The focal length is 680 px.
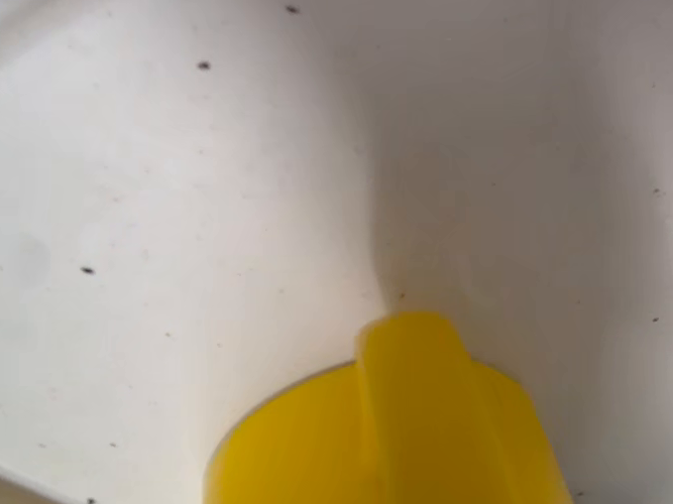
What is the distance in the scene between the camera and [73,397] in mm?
135

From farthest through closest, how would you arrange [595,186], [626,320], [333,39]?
[626,320] > [595,186] > [333,39]

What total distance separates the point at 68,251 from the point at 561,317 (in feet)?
0.297

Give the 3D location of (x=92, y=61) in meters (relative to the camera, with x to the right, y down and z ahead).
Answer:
(-0.029, -0.023, 0.096)

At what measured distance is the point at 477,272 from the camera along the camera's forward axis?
0.419 ft

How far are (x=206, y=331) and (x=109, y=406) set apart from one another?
0.024 metres

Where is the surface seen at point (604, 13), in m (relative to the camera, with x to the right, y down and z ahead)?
(0.041, -0.034, 0.097)

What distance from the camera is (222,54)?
0.317 feet

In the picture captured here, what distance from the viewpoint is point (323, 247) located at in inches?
4.71

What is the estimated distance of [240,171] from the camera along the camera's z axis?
10.8cm

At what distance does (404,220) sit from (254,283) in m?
0.027

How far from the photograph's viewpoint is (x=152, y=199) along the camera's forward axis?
0.110m

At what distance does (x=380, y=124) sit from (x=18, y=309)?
0.063 metres

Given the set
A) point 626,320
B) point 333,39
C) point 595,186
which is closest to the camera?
point 333,39

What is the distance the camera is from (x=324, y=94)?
10.1 cm

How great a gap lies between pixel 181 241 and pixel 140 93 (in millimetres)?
24

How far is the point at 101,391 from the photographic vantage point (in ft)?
0.443

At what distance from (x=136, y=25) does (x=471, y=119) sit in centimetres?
4.8

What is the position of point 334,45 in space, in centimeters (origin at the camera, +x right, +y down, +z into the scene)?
(0.1, -2.7, 9.7)

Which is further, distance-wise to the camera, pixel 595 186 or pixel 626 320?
pixel 626 320

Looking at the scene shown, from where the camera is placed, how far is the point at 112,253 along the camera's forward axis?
4.54 inches

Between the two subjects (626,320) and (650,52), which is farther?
(626,320)
